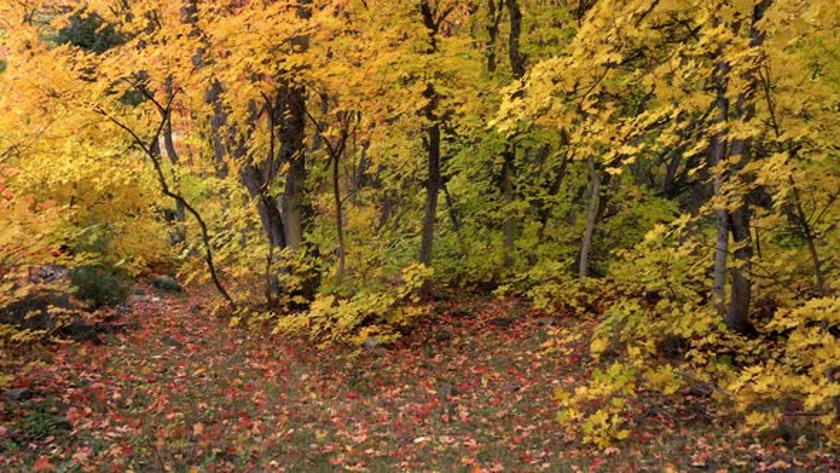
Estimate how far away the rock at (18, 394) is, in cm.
715.2
